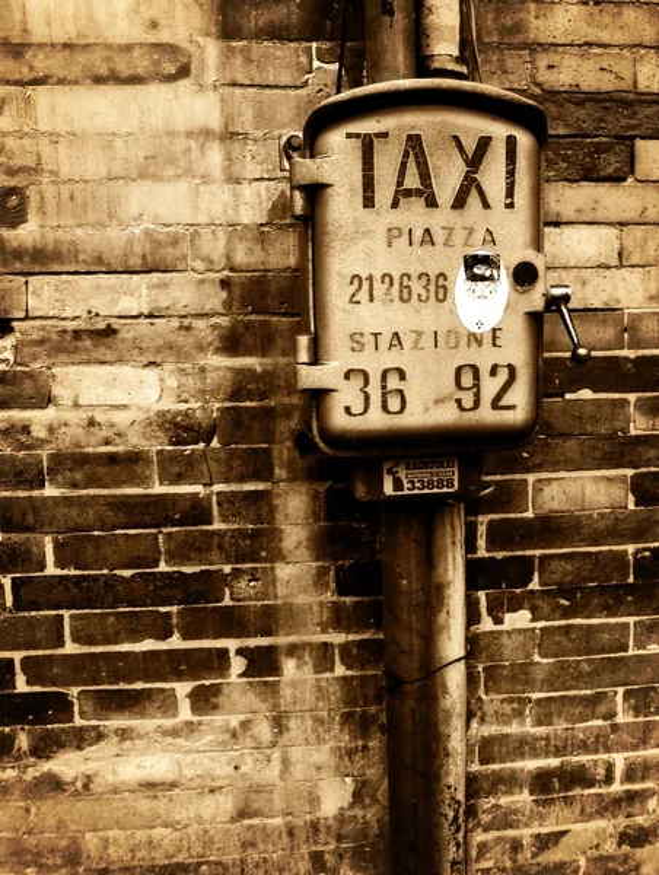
How far is it from the small sticker at (481, 290) over to the white sticker with number at (420, 476) (cm)? Round it.
23 centimetres.
the depth at the metal sign box (cm)? Round it.
108 centimetres.
Would you say the brick at (117, 591) or the metal lever handle is farther from the camera?
The brick.
What depth would a depth sensor at the camera report for point (556, 550) (cm)? Round it.
134 centimetres.
Is the white sticker with number at (420, 476) less than 200 centimetres out from the lens?
Yes.
